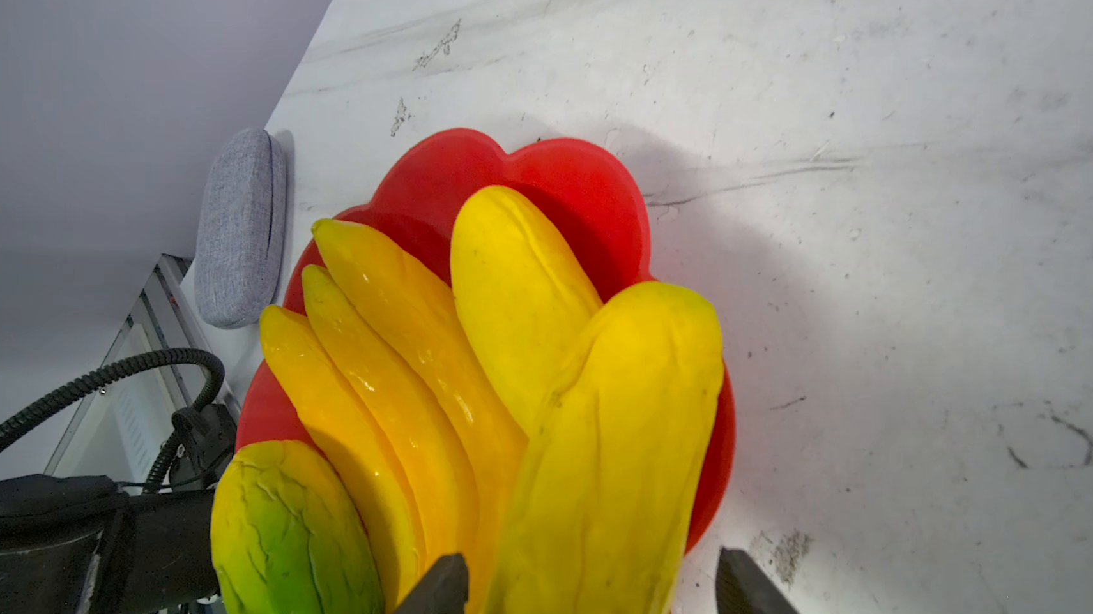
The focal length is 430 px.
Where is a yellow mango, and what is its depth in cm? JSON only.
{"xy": [528, 302], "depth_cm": 15.4}
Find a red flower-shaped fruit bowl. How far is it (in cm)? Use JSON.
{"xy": [579, 185], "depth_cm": 17.6}
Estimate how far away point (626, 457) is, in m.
0.099
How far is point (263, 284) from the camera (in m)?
0.321
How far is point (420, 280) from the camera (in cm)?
19.9
